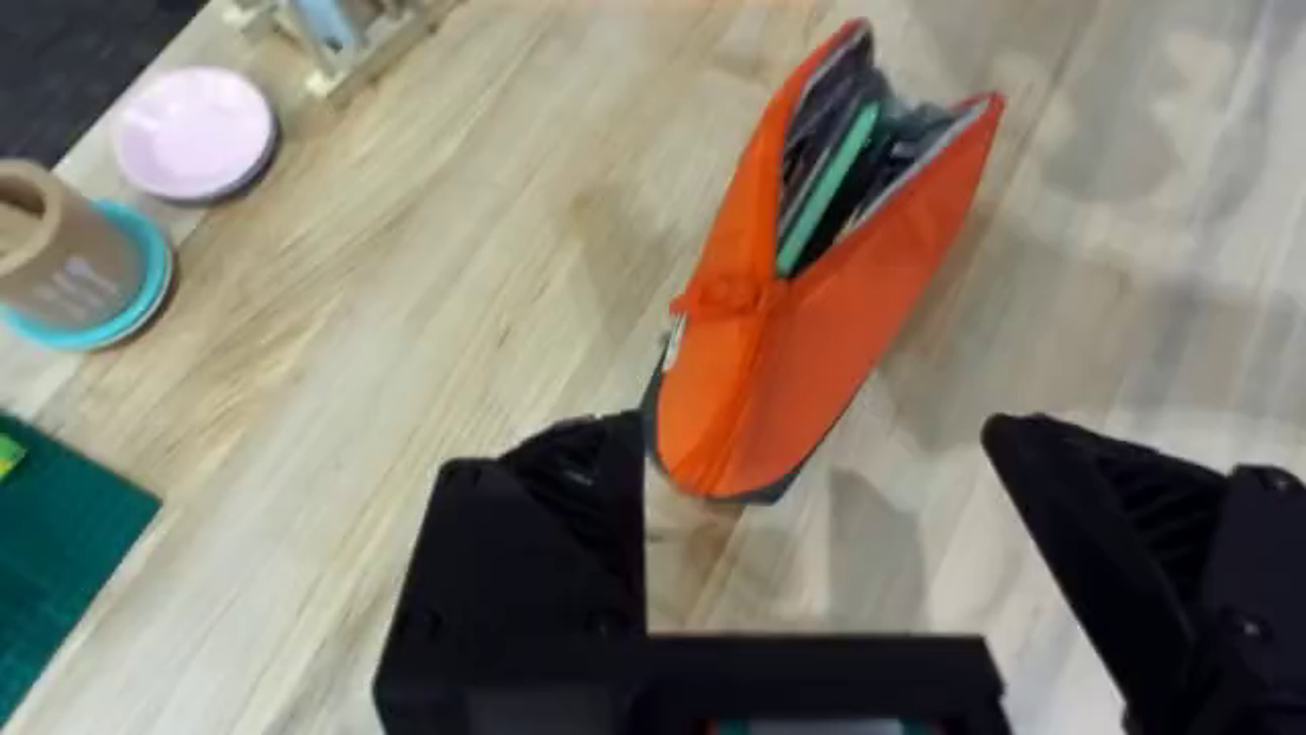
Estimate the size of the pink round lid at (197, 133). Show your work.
Physical size ≈ 8.3 cm
Edges: (113, 133), (274, 133)
Apparent size = 274 - 113 = 161 px
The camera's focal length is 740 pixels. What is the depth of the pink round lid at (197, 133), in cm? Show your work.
Depth = focal length · physical size / apparent size = 740 · 8.3 / 161 = 38.1 cm
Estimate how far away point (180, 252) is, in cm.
38.6
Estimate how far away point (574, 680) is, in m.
0.105
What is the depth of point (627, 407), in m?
0.366
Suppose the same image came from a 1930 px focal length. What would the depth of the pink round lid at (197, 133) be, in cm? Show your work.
Depth = focal length · physical size / apparent size = 1930 · 8.3 / 161 = 99.5 cm
